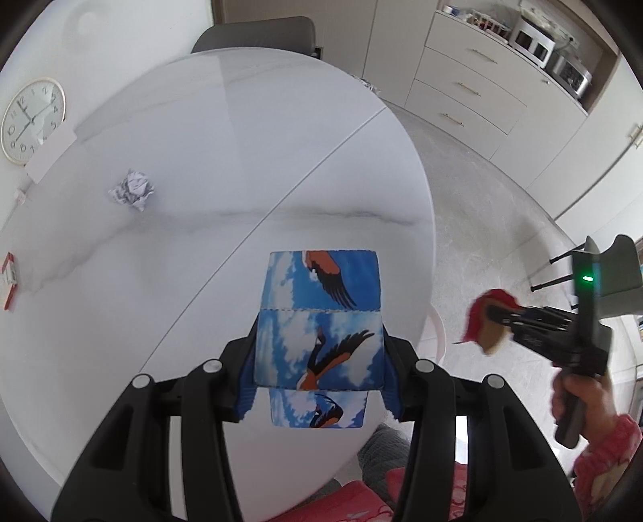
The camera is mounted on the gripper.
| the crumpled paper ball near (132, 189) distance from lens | 26 cm |
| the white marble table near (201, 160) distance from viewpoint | 33 cm |
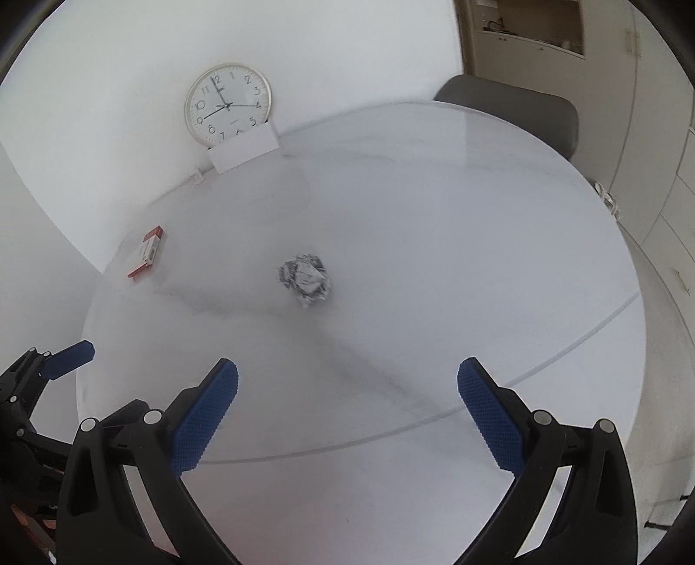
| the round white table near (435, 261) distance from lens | 32 cm |
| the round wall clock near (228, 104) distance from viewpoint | 54 cm |
